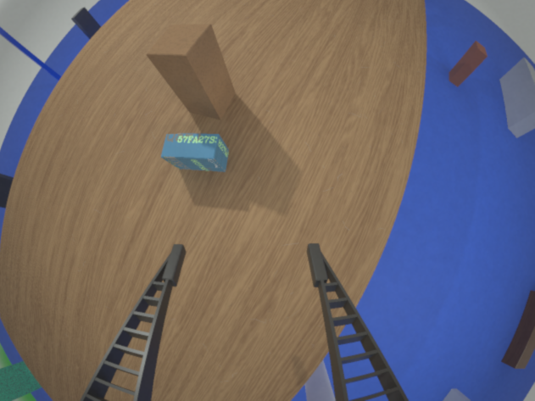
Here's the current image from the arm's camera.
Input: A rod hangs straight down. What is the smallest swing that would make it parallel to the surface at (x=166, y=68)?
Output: Approximately 0°
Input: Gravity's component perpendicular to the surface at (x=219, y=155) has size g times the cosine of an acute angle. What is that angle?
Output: Approximately 89°
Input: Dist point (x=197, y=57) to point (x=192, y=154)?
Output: Approximately 9 cm
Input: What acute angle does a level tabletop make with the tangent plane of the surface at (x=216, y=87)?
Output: Approximately 90°
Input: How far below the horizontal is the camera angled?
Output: Approximately 80°
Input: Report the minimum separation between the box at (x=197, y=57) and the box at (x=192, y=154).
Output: Approximately 4 cm
